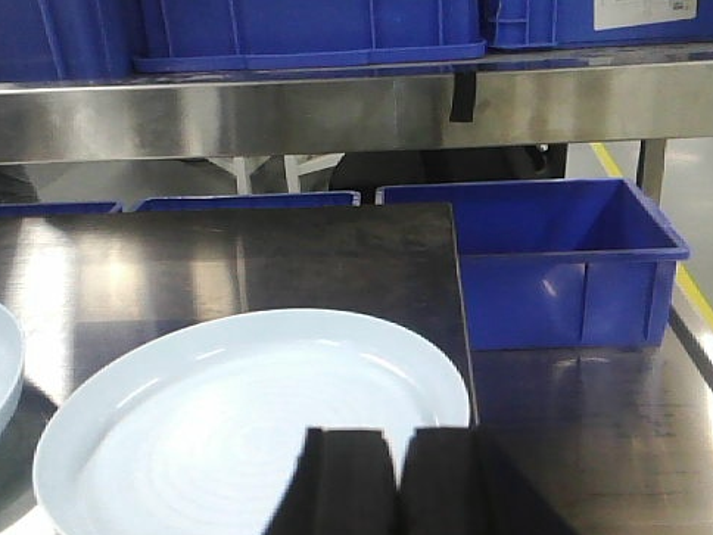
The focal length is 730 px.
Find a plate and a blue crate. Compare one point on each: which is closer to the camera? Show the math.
Plate: at (165, 460), depth: about 33.6 cm
Blue crate: at (221, 9), depth: about 69.7 cm
Compare the depths: 33.6 < 69.7
Closer: plate
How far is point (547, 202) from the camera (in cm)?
115.5
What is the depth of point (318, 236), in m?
0.57
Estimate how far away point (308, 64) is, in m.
0.69
